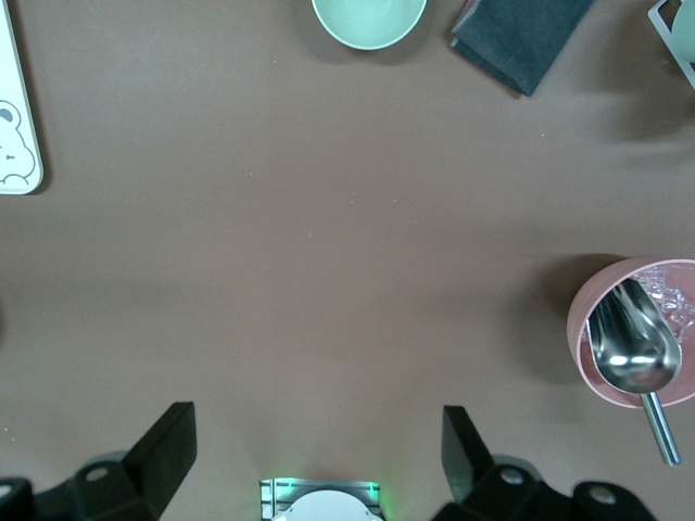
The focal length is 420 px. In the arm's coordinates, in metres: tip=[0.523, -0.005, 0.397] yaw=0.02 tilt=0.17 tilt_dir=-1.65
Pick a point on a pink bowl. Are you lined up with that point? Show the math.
Pink bowl: at (592, 299)
Where the gripper would land: (343, 221)
Error right in the picture ≈ 0.288 m
Error up in the picture ≈ -0.078 m
Picture right, in the arm's axes = (cos(yaw), sin(yaw)) = (cos(0.02), sin(0.02)) = (1.000, 0.020)
Picture up, in the arm's axes = (-sin(yaw), cos(yaw)) = (-0.020, 1.000)
Move = error right × picture right + error up × picture up = 0.288 × (1.000, 0.020) + (-0.078) × (-0.020, 1.000) = (0.290, -0.072) m
New position = tip + move = (0.523, -0.005) + (0.290, -0.072) = (0.813, -0.077) m
Length of the move = √(0.290² + (-0.072)²) = 0.299 m
Lined up (within 0.02 m)? 0.299 ≥ 0.02, so no
